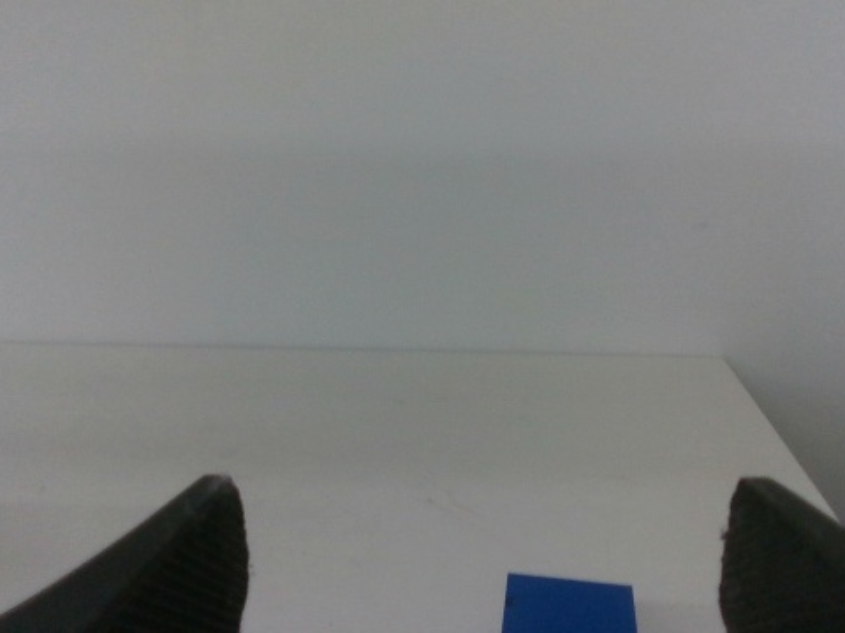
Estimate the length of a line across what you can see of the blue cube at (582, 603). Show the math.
Real size ≈ 5.2 cm
Edges: (506, 603), (632, 603)
Size in pixels = 632 - 506 = 126 px
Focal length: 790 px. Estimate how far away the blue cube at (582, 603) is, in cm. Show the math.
Distance = focal length × real size / size in pixels = 790 × 5.2 / 126 = 32.6 cm
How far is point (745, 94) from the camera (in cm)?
58.7
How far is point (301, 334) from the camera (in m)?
0.672
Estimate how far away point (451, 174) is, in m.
0.617
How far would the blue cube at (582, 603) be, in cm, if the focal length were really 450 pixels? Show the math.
Distance = focal length × real size / size in pixels = 450 × 5.2 / 126 = 18.6 cm
